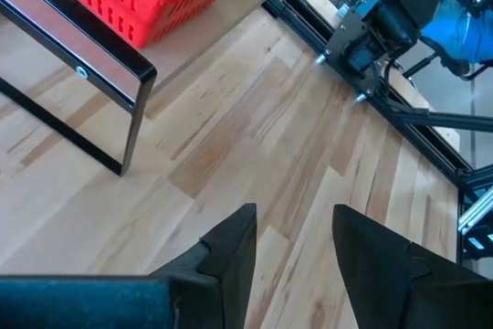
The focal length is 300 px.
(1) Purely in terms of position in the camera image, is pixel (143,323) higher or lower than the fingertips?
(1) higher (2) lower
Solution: (2)
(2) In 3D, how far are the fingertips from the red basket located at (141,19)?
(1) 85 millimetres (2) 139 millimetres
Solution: (2)
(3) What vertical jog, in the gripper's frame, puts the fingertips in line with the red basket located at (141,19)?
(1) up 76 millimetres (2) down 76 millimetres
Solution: (1)
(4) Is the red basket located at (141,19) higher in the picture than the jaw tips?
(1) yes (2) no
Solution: (1)
